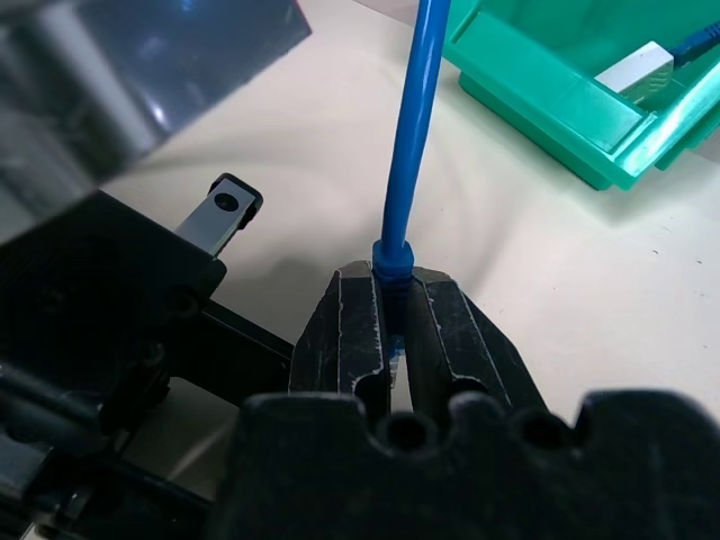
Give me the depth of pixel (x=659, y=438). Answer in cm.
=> 5.1
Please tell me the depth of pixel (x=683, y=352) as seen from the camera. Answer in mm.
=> 152
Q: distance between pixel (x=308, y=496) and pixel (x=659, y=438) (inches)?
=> 1.6
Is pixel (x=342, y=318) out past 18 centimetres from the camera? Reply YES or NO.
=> NO
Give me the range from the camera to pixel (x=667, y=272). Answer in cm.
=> 17.5
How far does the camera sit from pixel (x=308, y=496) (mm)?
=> 48
